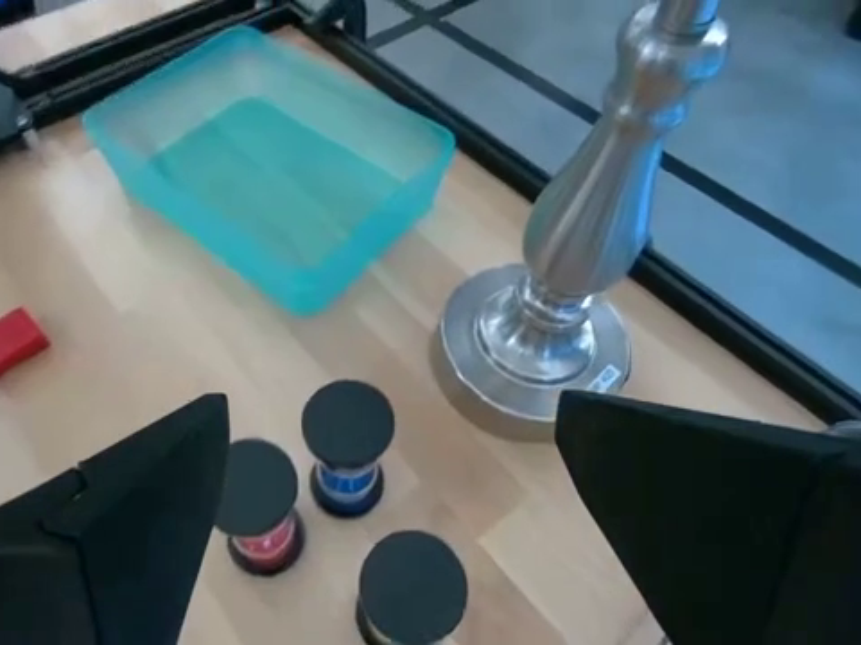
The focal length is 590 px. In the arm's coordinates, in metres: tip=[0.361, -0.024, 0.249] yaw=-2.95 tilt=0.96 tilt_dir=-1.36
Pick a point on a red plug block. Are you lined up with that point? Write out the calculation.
Red plug block: at (11, 341)
Going straight down, the gripper lands at: (381, 587)
Error right in the picture ≈ -0.254 m
Error up in the picture ≈ 0.173 m
Picture right, in the arm's axes = (cos(yaw), sin(yaw)) = (cos(-2.95), sin(-2.95)) = (-0.982, -0.190)
Picture up, in the arm's axes = (-sin(yaw), cos(yaw)) = (0.190, -0.982)
Move = error right · picture right + error up · picture up = -0.254 · (-0.982, -0.190) + 0.173 · (0.190, -0.982) = (0.282, -0.122) m
New position = tip + move = (0.361, -0.024) + (0.282, -0.122) = (0.643, -0.146) m
Distance to move = √(0.282² + (-0.122)²) = 0.307 m
Lined up (within 0.02 m)? 0.307 ≥ 0.02, so no
